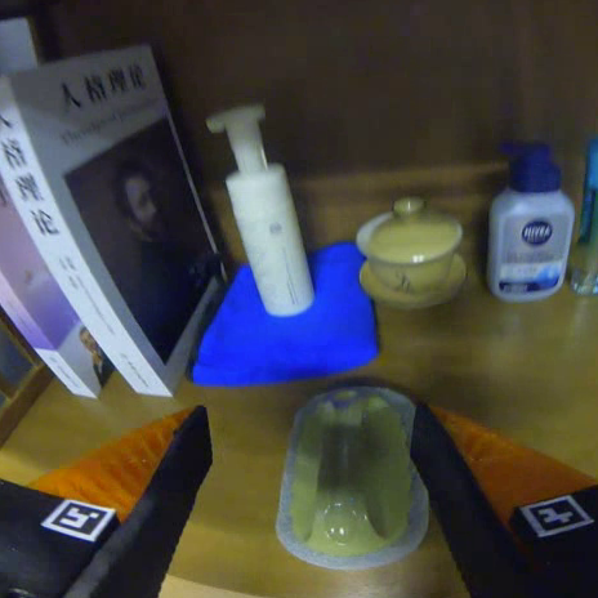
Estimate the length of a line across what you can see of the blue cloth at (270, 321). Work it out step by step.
Physical size ≈ 12.7 cm
Edge pixels: (203, 336), (369, 301)
Apparent size = √((369 − 203)² + (336 − 301)²) = 170 px
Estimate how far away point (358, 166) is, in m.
0.353
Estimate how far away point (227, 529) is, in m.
0.182
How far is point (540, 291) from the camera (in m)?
0.291
